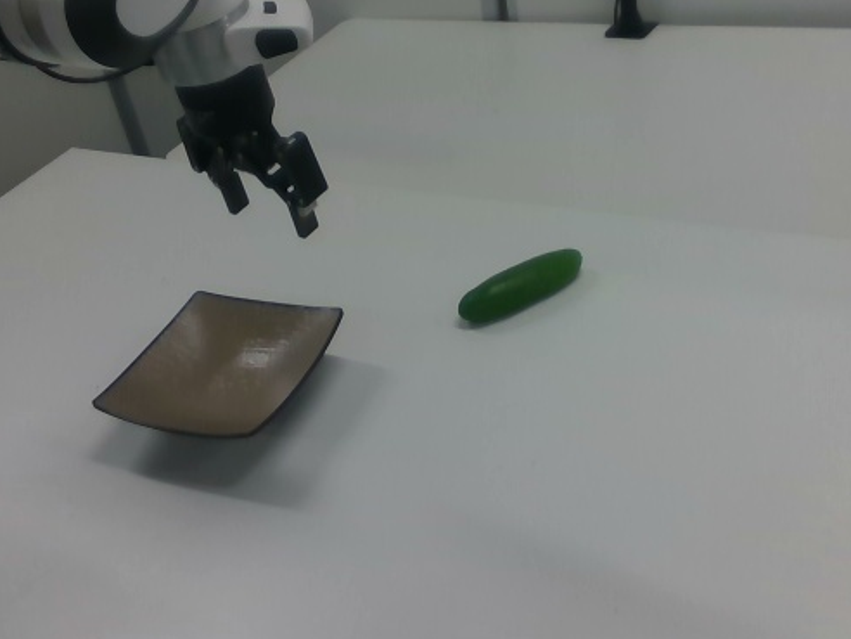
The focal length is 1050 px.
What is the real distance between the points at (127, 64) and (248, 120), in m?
0.140
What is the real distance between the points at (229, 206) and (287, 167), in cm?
13.3
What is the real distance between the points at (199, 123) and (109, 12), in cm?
17.3
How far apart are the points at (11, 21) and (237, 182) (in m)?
0.292
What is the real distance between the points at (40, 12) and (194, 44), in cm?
12.8
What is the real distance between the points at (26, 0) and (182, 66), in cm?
13.7
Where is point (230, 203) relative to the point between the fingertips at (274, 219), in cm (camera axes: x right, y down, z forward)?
-4.2, -1.5, 1.3
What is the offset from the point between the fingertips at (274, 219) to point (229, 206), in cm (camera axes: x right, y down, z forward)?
-4.4, -1.2, 1.4
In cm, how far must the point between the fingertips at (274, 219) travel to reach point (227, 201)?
4.9
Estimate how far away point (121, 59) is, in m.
0.730
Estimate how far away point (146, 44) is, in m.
0.731
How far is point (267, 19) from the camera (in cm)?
81.8
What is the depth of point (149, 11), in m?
0.724
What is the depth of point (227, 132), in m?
0.861
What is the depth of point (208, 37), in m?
0.804
